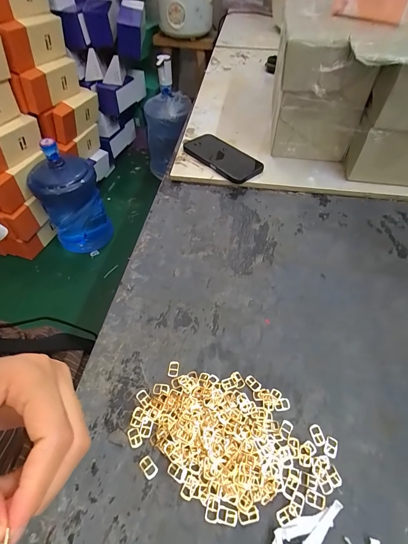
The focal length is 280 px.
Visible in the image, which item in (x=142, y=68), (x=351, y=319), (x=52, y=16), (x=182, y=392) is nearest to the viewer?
(x=182, y=392)

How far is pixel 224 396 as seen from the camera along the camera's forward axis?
31.0 centimetres

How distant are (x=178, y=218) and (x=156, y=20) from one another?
1939mm

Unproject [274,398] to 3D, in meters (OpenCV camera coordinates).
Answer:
(0.078, 0.139, 0.310)

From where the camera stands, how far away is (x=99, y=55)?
1417 mm

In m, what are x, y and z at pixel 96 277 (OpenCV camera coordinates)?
(-0.488, 0.023, 1.275)

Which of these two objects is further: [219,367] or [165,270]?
[165,270]

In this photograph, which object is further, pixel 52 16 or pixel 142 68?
pixel 142 68

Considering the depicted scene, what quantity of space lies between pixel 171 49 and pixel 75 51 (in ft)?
2.113

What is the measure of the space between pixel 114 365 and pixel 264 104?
0.827 m

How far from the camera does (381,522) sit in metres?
0.251

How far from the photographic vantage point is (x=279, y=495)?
26.0cm

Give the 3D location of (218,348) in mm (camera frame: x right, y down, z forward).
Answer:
(17, 95, 348)

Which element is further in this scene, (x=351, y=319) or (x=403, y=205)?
(x=403, y=205)

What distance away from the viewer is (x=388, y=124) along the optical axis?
0.436 m

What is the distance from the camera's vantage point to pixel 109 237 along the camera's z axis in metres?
1.411

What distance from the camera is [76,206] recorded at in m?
1.168

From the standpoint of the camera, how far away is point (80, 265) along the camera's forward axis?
1.319 metres

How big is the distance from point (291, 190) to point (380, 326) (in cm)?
28.3

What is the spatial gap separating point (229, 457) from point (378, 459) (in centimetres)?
15.0

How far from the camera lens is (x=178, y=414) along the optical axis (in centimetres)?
29.6

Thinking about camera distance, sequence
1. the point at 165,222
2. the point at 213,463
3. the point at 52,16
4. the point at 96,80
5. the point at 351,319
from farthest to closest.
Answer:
the point at 96,80
the point at 52,16
the point at 165,222
the point at 351,319
the point at 213,463

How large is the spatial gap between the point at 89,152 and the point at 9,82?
0.422 meters
